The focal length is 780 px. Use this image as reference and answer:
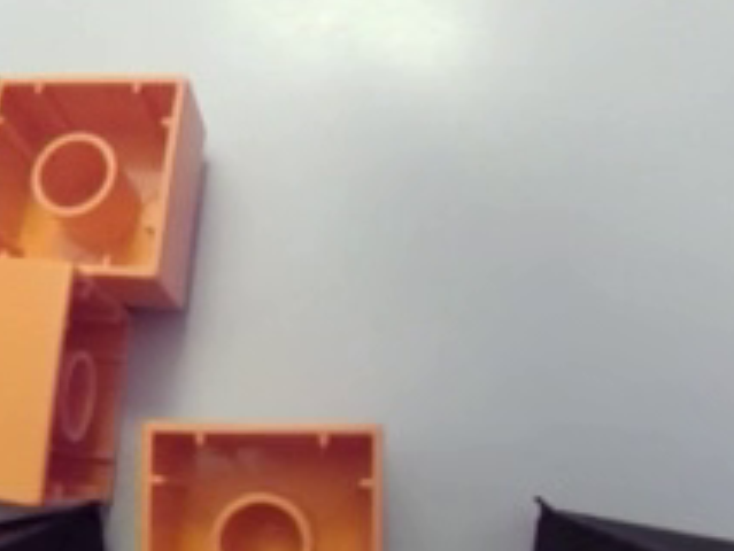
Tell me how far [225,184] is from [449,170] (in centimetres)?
3.8

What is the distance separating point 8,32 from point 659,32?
129 millimetres

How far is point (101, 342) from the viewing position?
11.2 cm

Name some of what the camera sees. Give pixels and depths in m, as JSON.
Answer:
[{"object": "orange brick", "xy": [263, 538], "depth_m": 0.107}]

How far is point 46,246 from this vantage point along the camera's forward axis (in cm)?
11.2

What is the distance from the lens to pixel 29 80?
10.6cm

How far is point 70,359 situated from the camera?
98mm

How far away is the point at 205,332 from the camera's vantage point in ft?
0.408

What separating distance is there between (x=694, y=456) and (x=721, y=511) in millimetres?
11

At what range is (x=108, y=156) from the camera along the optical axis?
10.8cm

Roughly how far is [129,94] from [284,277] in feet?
0.127

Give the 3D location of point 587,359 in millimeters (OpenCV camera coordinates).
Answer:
(37, 14, 126)

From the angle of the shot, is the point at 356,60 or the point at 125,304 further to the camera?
the point at 356,60

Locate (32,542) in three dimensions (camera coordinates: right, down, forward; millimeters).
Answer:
(-41, 33, 86)

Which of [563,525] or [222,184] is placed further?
[222,184]

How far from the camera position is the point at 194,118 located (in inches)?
4.66

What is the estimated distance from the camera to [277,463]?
11.1 cm
